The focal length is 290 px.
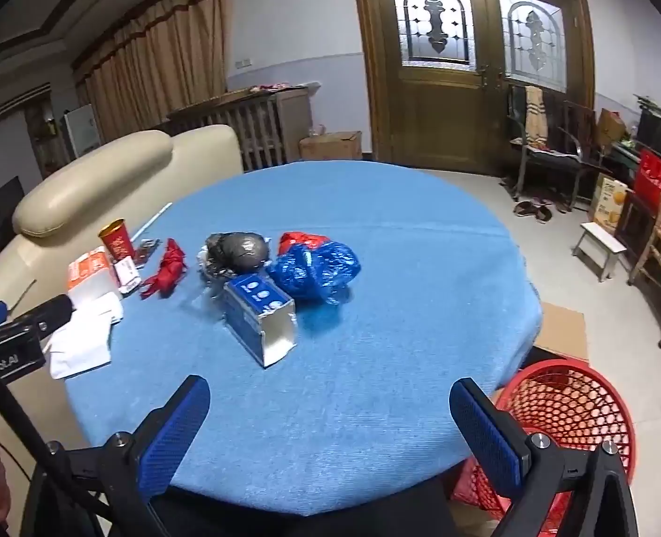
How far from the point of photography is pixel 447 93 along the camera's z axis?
207.2 cm

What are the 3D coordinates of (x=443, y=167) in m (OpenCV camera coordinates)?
(1.080, -0.981, 2.513)

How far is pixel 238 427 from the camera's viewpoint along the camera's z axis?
0.733ft

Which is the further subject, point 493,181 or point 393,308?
point 493,181

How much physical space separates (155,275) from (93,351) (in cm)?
19.0

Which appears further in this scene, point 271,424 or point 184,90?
point 184,90

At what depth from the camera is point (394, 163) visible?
2.637 meters

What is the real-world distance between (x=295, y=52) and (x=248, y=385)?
283.2 cm

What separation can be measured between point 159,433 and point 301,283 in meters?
0.251

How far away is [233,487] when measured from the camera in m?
0.174

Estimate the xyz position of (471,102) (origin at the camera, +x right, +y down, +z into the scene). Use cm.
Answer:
(124.7, -150.3, 204.2)

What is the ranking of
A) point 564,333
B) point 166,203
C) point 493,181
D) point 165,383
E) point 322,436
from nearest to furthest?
1. point 322,436
2. point 165,383
3. point 564,333
4. point 166,203
5. point 493,181

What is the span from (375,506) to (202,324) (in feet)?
0.944

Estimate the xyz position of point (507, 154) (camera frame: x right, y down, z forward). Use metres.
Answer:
(1.654, -1.107, 2.208)

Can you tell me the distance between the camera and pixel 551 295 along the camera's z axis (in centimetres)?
109.7

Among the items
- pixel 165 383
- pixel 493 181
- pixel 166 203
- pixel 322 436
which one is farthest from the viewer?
pixel 493 181

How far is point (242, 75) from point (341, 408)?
121.14 inches

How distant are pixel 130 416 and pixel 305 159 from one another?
2361mm

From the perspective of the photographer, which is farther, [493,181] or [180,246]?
[493,181]

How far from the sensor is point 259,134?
2061mm

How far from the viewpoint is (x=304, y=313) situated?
0.334 metres

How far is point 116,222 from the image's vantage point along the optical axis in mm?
492

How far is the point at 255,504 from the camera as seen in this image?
16.1 centimetres
